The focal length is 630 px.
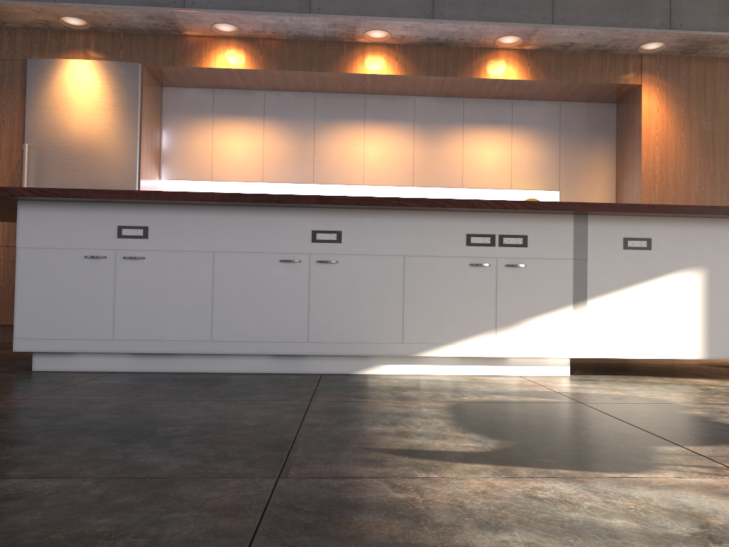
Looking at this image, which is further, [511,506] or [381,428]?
[381,428]

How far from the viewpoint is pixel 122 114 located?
5.42 meters

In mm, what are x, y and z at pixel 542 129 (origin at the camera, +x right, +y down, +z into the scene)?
(1503, -1569, 6263)

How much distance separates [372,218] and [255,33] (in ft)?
9.52

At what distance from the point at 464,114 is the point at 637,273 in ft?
10.5

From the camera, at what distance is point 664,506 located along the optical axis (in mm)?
1254

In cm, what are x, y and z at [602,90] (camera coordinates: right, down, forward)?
(199, -186, 594)

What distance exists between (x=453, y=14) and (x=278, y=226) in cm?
282

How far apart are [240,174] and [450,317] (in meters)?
3.37

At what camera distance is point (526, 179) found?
6.24m

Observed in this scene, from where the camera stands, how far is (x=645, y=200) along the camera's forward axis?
5.74 m

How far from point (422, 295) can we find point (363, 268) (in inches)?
14.1

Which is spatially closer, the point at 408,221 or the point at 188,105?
the point at 408,221

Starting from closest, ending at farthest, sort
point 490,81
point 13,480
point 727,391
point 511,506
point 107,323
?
point 511,506 → point 13,480 → point 727,391 → point 107,323 → point 490,81

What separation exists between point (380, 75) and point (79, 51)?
8.59ft

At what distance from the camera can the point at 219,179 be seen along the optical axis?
6.05 meters

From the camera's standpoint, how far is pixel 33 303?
3345 millimetres

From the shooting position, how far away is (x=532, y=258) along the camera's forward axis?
3.52 metres

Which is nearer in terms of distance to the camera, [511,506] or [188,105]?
[511,506]

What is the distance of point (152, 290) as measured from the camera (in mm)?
3385

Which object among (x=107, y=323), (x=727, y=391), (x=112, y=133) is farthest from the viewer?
(x=112, y=133)

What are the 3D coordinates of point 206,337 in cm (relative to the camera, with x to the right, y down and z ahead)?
(-100, 27, 340)

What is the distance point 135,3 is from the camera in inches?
198
